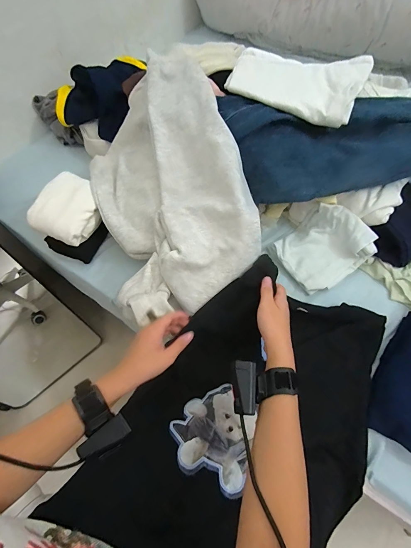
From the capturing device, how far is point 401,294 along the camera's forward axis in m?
0.576

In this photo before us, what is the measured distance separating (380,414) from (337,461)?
105 millimetres

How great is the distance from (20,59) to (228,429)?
3.748 feet

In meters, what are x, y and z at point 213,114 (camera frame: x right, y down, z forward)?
(0.015, -0.294, 0.530)

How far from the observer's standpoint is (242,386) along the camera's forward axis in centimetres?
39.4

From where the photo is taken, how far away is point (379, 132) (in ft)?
1.927

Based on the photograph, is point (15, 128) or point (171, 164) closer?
point (171, 164)

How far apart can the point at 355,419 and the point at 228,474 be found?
23.2cm

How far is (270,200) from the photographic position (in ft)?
2.001

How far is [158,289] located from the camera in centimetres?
52.7

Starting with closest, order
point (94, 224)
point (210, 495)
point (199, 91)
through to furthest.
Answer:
point (210, 495) → point (199, 91) → point (94, 224)

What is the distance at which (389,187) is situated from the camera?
1.915 feet

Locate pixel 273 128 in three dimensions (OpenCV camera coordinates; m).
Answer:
(0.135, -0.287, 0.569)

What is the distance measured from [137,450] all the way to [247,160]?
22.96 inches

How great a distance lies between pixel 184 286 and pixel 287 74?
51.6 centimetres

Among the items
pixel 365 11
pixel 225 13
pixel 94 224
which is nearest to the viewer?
pixel 94 224

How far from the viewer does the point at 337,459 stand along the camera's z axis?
0.480m

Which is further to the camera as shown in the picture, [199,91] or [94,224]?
[94,224]

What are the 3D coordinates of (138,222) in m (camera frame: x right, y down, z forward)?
(-0.144, -0.111, 0.617)

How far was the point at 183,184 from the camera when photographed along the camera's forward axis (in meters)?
0.568

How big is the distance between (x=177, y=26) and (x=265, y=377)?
1301 mm

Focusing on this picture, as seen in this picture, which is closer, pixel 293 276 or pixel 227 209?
pixel 227 209

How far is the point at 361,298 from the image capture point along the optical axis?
0.579m
